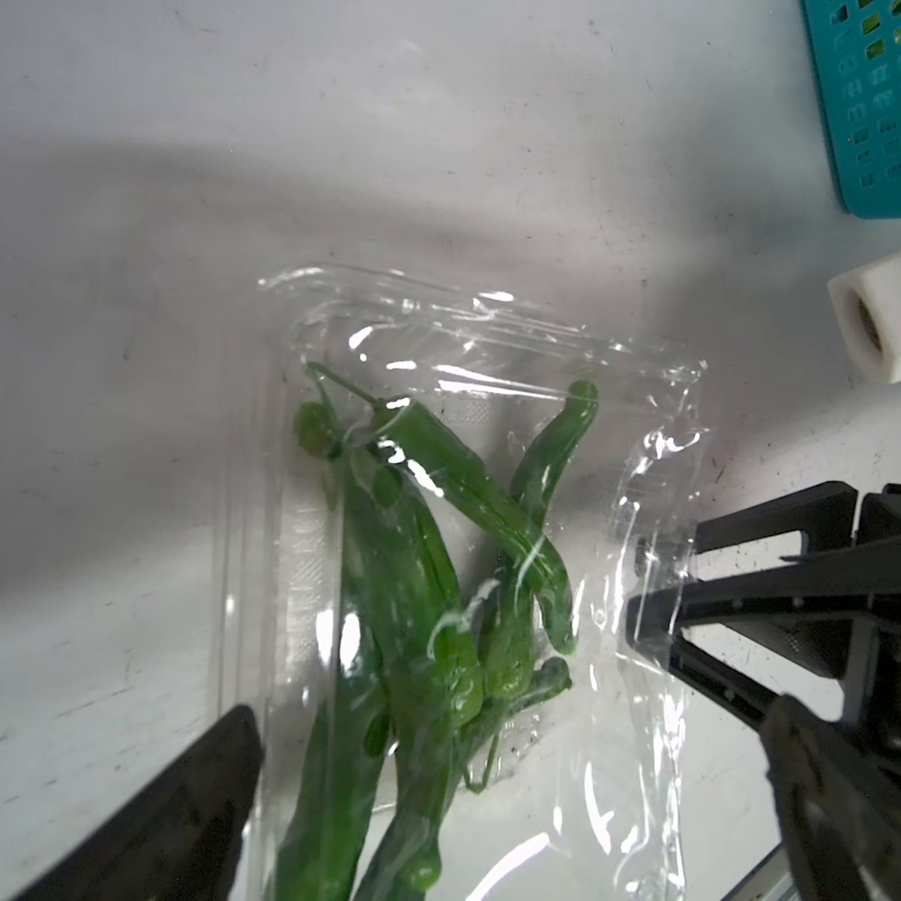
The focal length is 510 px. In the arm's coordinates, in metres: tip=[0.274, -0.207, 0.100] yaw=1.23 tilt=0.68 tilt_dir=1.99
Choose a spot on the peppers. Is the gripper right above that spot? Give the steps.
Peppers: at (411, 561)
Going straight down, the gripper lands at: (405, 627)
Offset right in the picture ≈ 0.003 m
Offset up in the picture ≈ 0.017 m
Picture right, in the arm's axes = (cos(yaw), sin(yaw)) = (cos(1.23), sin(1.23)) = (0.334, 0.942)
Picture up, in the arm's axes = (-sin(yaw), cos(yaw)) = (-0.942, 0.334)
Move = offset right * picture right + offset up * picture up = 0.003 * (0.334, 0.942) + 0.017 * (-0.942, 0.334) = (-0.015, 0.009) m
New position = tip + move = (0.274, -0.207) + (-0.015, 0.009) = (0.259, -0.198) m
Length of the move = sqrt((-0.015)^2 + 0.009^2) = 0.017 m
Lined up (within 0.02 m)? 0.017 < 0.02, so yes
